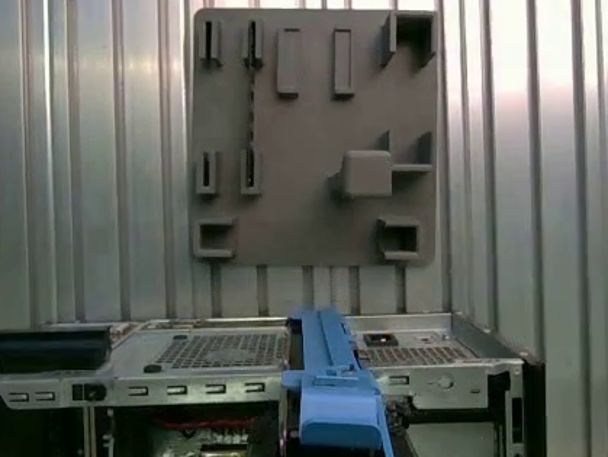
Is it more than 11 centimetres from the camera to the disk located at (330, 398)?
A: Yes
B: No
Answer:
A: Yes
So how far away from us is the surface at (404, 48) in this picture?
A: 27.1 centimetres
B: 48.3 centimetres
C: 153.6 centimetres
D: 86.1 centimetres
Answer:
B: 48.3 centimetres
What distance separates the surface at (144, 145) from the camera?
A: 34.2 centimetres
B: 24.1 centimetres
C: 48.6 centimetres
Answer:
C: 48.6 centimetres
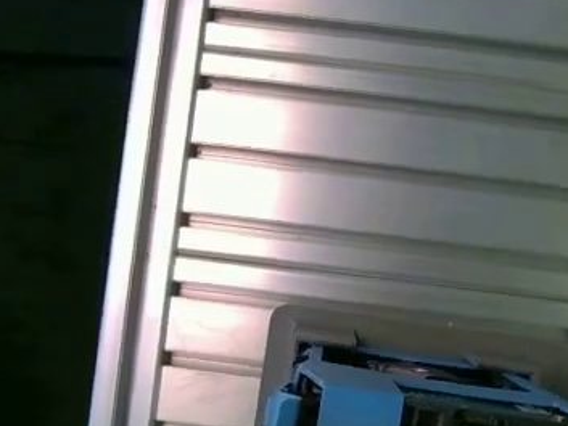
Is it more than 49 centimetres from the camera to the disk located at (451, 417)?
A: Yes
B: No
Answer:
B: No
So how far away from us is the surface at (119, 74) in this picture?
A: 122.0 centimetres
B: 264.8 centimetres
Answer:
A: 122.0 centimetres
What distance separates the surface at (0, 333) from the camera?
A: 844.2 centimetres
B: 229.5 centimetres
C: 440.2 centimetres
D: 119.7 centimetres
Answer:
D: 119.7 centimetres
